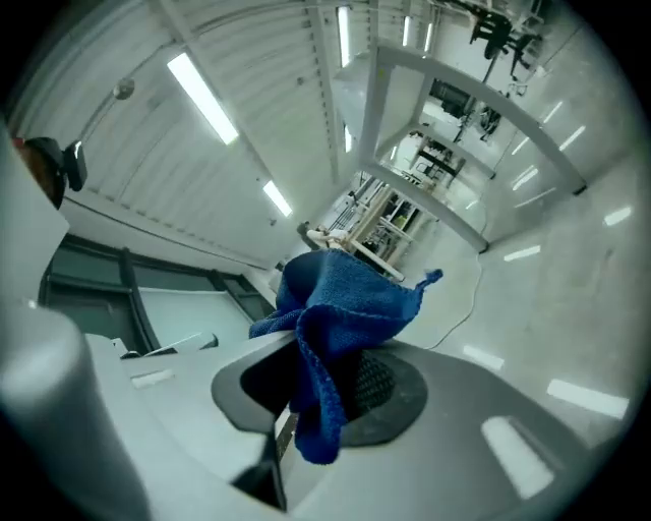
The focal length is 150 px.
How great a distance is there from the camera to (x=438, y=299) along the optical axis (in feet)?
2.25

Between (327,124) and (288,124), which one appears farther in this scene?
(327,124)

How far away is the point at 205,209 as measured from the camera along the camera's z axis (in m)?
2.02

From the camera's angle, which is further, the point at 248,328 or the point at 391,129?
the point at 248,328

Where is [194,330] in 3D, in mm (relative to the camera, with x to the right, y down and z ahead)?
(-1395, 813, 1303)

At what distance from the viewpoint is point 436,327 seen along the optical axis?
56.1cm

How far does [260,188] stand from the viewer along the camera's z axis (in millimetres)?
2689

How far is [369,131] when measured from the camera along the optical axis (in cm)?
50.6

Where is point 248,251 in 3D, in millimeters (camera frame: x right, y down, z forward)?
(-1805, -99, 3561)

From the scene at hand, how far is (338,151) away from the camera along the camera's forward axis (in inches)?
137.01

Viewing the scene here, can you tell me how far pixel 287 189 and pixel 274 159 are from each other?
0.88 metres

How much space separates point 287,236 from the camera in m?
4.61

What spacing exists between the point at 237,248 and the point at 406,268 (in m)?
3.26

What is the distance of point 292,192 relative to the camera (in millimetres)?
3496

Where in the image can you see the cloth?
(346, 306)

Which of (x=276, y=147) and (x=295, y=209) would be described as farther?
(x=295, y=209)

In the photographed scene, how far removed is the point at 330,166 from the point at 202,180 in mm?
3274

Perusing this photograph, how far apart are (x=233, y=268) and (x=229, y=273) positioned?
145 millimetres
